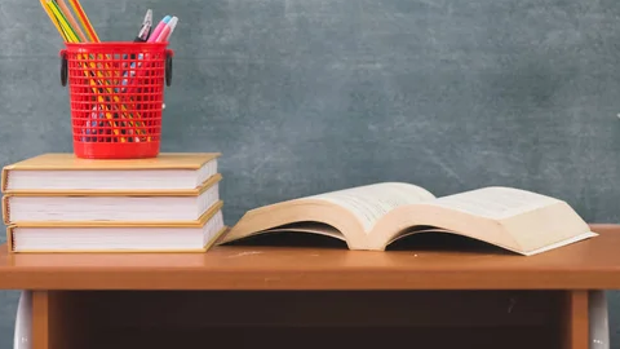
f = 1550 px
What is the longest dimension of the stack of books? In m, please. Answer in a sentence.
A ruler laid along the stack of books would read about 0.18m.
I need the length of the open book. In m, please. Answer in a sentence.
Measured end to end, the open book is approximately 0.30m.
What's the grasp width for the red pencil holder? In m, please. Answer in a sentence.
To fit around the red pencil holder, the fingers should spread 0.08m.
